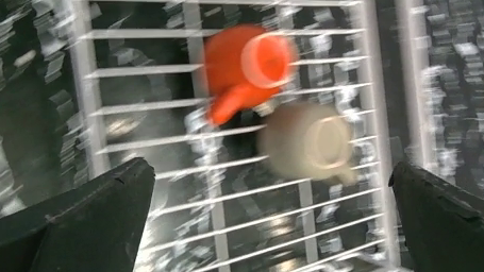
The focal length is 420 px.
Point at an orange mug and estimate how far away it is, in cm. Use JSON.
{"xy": [249, 60], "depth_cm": 28.3}
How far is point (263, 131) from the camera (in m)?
0.343
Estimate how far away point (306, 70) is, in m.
0.427
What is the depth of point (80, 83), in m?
0.319
